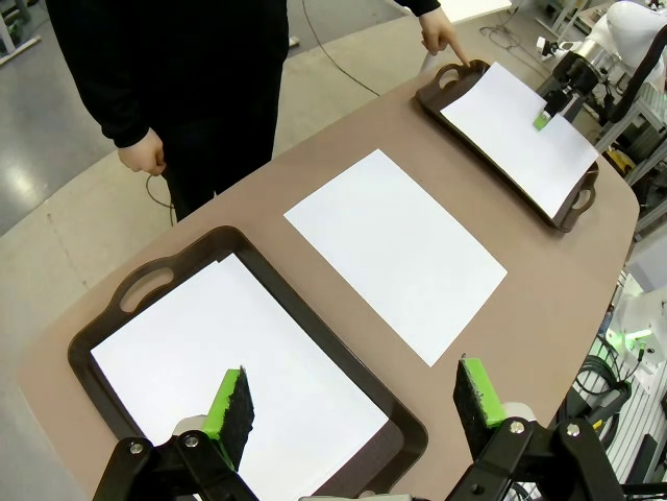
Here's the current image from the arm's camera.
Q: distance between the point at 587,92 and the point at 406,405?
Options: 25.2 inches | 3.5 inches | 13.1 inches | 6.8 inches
25.2 inches

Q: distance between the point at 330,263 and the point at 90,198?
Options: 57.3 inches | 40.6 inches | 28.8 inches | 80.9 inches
57.3 inches

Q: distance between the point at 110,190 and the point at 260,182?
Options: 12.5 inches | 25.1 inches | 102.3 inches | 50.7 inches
50.7 inches

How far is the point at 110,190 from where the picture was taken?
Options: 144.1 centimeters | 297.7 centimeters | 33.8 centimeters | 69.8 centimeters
144.1 centimeters

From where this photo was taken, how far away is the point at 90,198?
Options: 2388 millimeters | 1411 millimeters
1411 millimeters

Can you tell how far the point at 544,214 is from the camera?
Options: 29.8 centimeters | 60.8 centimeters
60.8 centimeters

